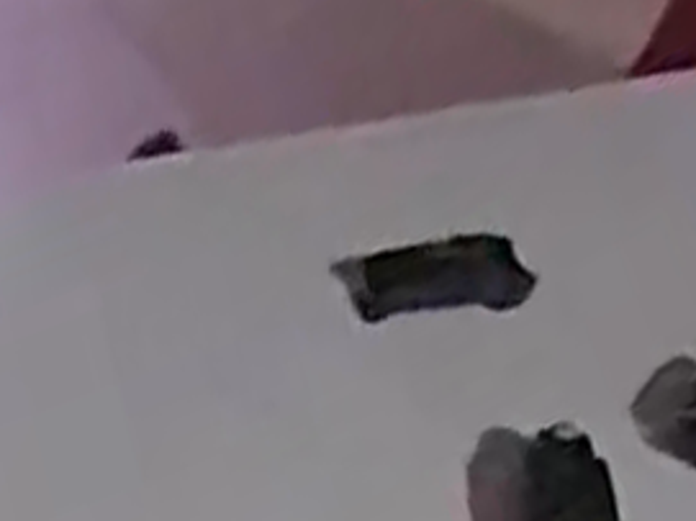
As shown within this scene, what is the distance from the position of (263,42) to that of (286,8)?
0.01 metres

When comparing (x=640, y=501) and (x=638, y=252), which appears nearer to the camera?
(x=640, y=501)

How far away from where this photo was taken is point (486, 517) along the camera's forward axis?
0.47m

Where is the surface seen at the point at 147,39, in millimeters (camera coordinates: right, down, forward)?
(-70, -78, 686)

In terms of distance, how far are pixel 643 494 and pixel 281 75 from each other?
0.27 metres

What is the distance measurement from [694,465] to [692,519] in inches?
0.98

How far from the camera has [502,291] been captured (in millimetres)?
550

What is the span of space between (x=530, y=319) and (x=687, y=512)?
0.07m

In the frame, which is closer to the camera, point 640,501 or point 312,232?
point 640,501

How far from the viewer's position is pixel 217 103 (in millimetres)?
717

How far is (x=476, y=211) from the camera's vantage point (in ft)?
1.85

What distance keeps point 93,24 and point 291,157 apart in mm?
121

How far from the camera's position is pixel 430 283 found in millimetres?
546

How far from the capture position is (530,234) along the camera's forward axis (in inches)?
22.14

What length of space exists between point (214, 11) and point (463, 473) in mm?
232

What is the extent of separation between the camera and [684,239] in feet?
1.87

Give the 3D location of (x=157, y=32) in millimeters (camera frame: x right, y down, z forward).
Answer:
(-66, -79, 680)

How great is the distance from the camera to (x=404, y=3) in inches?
28.61

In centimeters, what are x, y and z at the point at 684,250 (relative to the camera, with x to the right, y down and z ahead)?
(9.4, -0.3, 56.9)

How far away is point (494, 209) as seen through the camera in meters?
0.56
